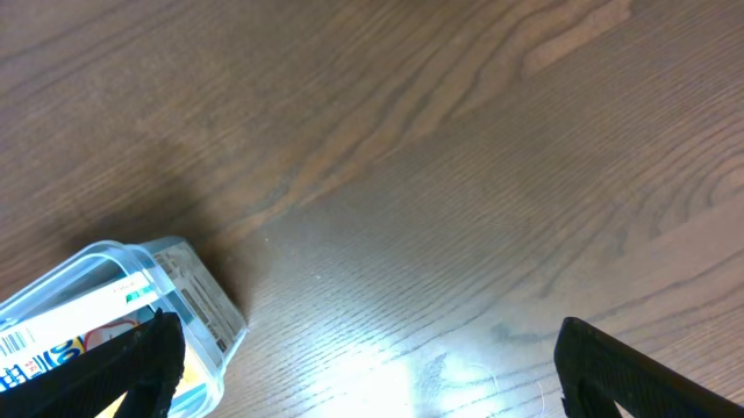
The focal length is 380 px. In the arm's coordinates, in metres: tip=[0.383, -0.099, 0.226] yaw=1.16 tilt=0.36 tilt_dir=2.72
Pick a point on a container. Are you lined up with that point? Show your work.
Container: pixel (164, 259)
Going straight down, the gripper lands at: (368, 229)
Gap right in the picture ≈ -0.152 m
Gap up in the picture ≈ -0.018 m
Picture right, in the arm's axes = (cos(yaw), sin(yaw)) = (cos(1.16), sin(1.16)) = (0.399, 0.917)
Picture up, in the arm's axes = (-sin(yaw), cos(yaw)) = (-0.917, 0.399)
Move = gap right × picture right + gap up × picture up = -0.152 × (0.399, 0.917) + (-0.018) × (-0.917, 0.399) = (-0.044, -0.147) m
New position = tip + move = (0.383, -0.099) + (-0.044, -0.147) = (0.339, -0.246) m
Length of the move = √((-0.044)² + (-0.147)²) = 0.153 m
Lined up (within 0.02 m)? 0.153 ≥ 0.02, so no
